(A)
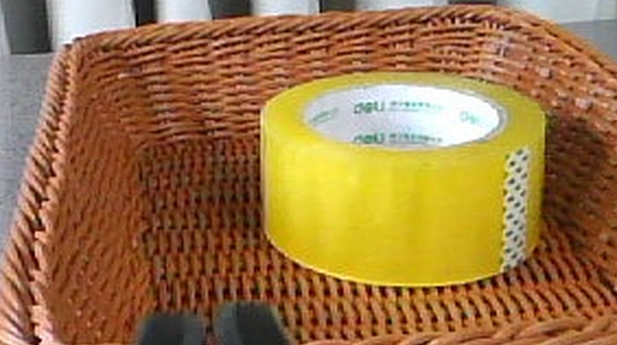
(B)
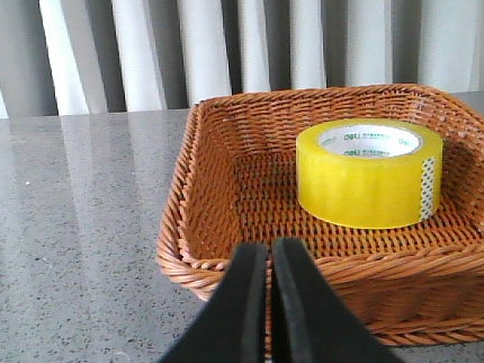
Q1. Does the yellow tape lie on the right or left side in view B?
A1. right

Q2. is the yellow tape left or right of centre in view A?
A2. right

